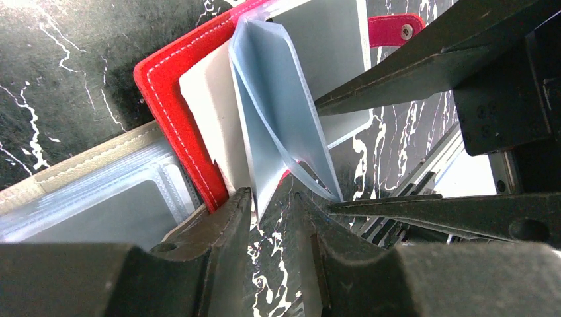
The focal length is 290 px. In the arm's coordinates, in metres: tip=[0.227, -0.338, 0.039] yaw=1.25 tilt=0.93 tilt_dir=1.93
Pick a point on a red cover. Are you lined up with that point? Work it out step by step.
Red cover: pixel (158, 72)
Spot straight below the gripper: (270, 195)
Gap right in the picture ≈ -0.051 m
Gap up in the picture ≈ 0.063 m
Picture right, in the arm's axes = (cos(yaw), sin(yaw)) = (cos(1.25), sin(1.25)) = (0.315, 0.949)
Picture up, in the arm's axes = (-sin(yaw), cos(yaw)) = (-0.949, 0.315)
Move = gap right · picture right + gap up · picture up = -0.051 · (0.315, 0.949) + 0.063 · (-0.949, 0.315) = (-0.076, -0.029) m
Target = tip + move = (0.227, -0.338) + (-0.076, -0.029) = (0.151, -0.367) m
Length of the move = √((-0.076)² + (-0.029)²) = 0.081 m
Lined up (within 0.02 m)? 0.081 ≥ 0.02, so no
